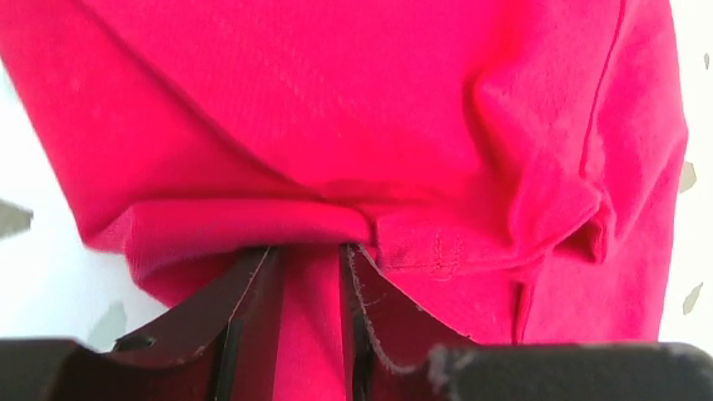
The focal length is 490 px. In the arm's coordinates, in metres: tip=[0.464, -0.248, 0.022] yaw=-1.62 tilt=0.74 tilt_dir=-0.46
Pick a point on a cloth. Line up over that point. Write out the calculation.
Cloth: pixel (410, 58)
Where the gripper would land: (309, 242)
Error right in the picture ≈ 0.034 m
Error up in the picture ≈ 0.056 m
Picture right, in the arm's axes = (cos(yaw), sin(yaw)) = (cos(-1.62), sin(-1.62)) = (-0.049, -0.999)
Picture up, in the arm's axes = (-sin(yaw), cos(yaw)) = (0.999, -0.049)
Move = error right × picture right + error up × picture up = 0.034 × (-0.049, -0.999) + 0.056 × (0.999, -0.049) = (0.054, -0.037) m
New position = tip + move = (0.464, -0.248) + (0.054, -0.037) = (0.518, -0.285) m
Distance to move = √(0.054² + (-0.037)²) = 0.065 m
Already lined up (within 0.02 m)? 0.065 ≥ 0.02, so no
